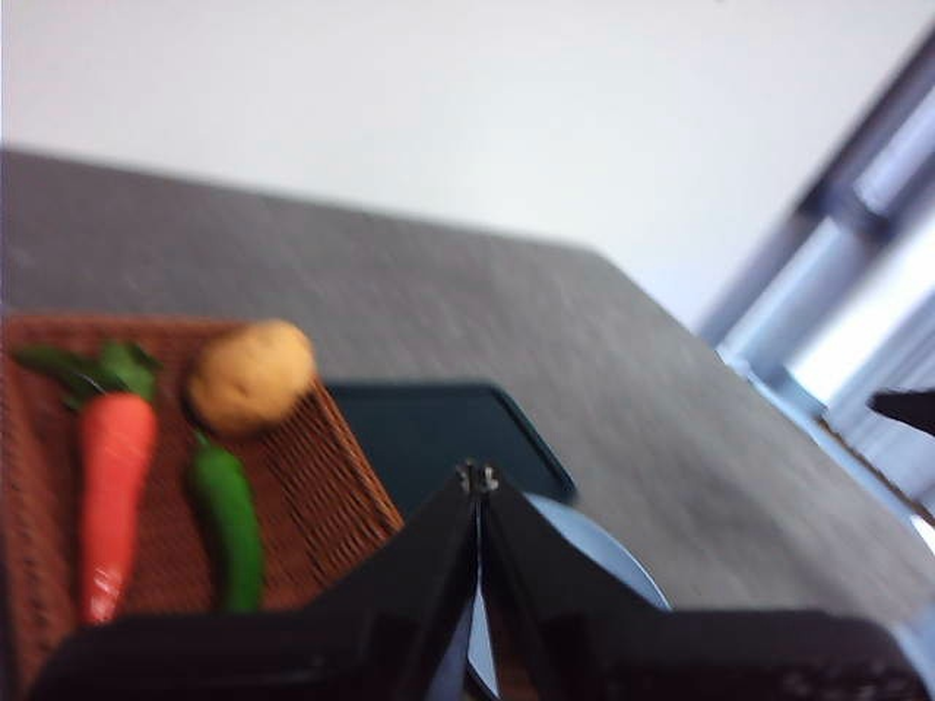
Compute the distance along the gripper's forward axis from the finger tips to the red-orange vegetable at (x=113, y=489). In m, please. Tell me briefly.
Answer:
0.190 metres from the fingertips.
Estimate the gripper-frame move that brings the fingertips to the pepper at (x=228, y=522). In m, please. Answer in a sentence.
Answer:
You'd move 0.139 metres to the left, 0.148 metres down and 0.200 metres forward.
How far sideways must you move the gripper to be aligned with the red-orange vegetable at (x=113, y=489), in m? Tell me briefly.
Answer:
About 0.193 metres to the left.
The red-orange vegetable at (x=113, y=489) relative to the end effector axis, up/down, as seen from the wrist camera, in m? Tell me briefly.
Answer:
Looks like 0.121 metres down.
